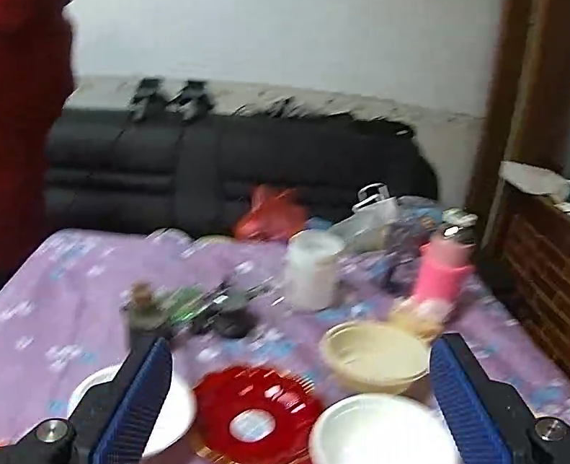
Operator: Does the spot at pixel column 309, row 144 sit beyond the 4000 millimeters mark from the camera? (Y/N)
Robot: N
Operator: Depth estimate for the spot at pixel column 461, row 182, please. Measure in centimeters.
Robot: 201.7 centimeters
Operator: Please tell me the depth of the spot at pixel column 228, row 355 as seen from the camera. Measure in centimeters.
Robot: 57.2 centimeters
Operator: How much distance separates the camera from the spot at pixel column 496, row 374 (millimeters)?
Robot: 562 millimeters
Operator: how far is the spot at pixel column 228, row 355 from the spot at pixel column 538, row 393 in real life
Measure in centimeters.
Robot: 43.8 centimeters
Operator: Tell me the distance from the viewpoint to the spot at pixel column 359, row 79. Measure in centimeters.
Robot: 178.6 centimeters
